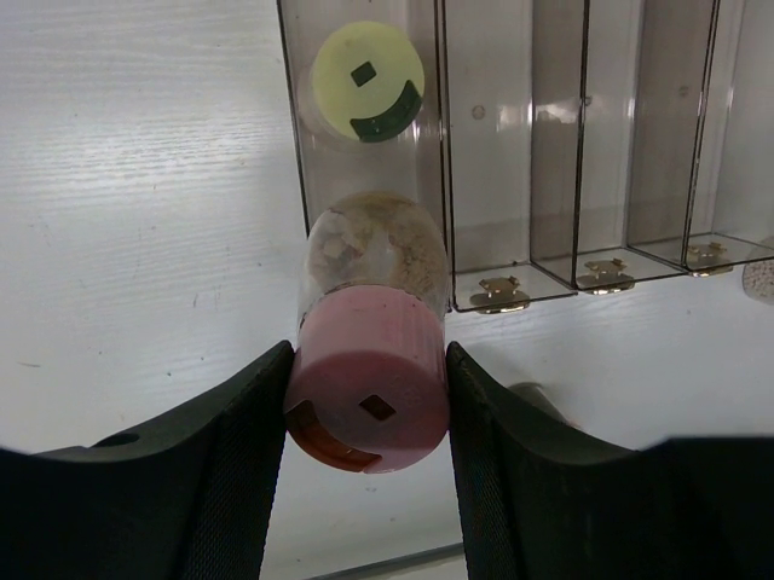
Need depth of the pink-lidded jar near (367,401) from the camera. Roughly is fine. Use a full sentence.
From the lens, the pink-lidded jar near (367,401) is about 12 centimetres away.
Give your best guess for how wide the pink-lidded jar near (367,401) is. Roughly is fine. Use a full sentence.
The physical width of the pink-lidded jar near (367,401) comes out to 4 centimetres.
